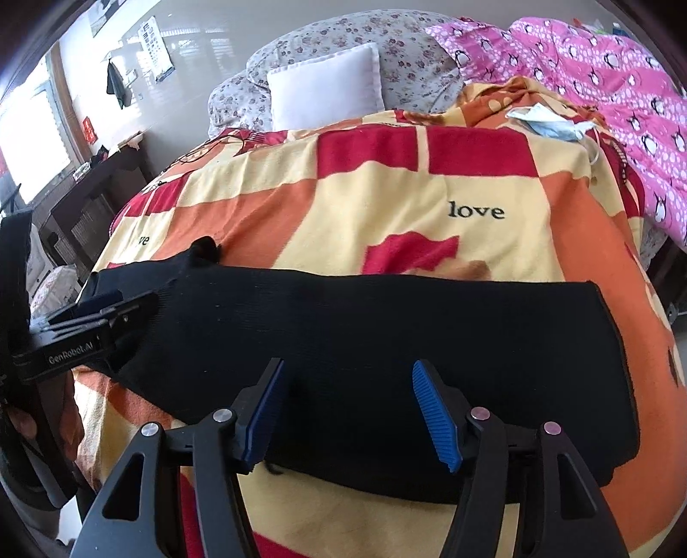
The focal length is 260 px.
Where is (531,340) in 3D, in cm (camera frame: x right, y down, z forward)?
(9.4, 2.3, 11.1)

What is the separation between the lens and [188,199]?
334 mm

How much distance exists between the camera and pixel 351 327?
0.452 feet

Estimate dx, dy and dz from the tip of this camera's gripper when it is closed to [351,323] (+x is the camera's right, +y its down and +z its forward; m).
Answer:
(0.000, -0.021, 0.010)

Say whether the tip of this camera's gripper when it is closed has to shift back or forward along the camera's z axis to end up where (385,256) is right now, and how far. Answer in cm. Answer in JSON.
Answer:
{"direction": "forward", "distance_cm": 5.5}

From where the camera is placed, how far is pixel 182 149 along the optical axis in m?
1.284

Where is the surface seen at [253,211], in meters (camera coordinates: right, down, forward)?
(-0.106, -0.094, 0.273)

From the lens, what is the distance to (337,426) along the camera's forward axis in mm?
111

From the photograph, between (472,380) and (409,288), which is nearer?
(472,380)

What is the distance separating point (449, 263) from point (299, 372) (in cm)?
12.4

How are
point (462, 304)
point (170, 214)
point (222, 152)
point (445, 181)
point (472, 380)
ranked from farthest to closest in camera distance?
point (222, 152) → point (170, 214) → point (445, 181) → point (462, 304) → point (472, 380)

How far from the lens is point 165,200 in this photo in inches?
13.97

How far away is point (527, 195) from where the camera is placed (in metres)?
0.196

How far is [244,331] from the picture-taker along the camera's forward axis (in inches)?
5.96

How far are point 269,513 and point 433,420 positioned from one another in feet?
0.319

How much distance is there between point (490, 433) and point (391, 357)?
0.066m

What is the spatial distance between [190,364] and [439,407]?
0.149m

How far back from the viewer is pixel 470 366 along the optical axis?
0.113 meters

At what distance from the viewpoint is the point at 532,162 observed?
20.7cm

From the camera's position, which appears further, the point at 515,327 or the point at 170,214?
the point at 170,214

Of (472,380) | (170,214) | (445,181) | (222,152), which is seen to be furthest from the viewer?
(222,152)

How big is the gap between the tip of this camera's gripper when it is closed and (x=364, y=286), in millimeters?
49

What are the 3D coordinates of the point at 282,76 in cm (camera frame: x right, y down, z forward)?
(-22.4, -74.7, 65.1)

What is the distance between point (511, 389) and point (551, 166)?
0.247 m

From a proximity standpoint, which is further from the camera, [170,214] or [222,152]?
[222,152]

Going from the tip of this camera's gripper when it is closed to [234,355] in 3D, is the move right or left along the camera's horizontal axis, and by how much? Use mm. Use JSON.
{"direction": "left", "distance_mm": 69}

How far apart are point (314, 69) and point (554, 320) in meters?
0.904
